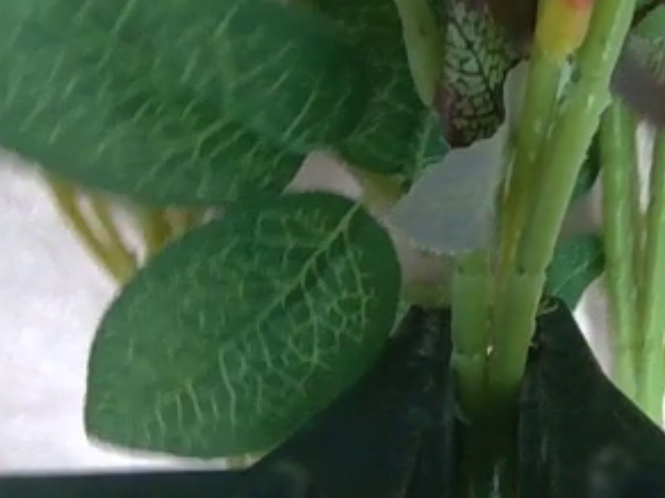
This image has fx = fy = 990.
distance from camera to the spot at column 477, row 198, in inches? 4 in
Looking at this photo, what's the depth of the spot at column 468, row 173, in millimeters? 99 mm
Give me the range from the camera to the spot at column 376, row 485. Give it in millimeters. 79 mm
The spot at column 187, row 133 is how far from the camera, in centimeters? 9 cm
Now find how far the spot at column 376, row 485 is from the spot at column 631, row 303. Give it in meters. 0.08 m
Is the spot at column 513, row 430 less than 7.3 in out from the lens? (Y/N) Y
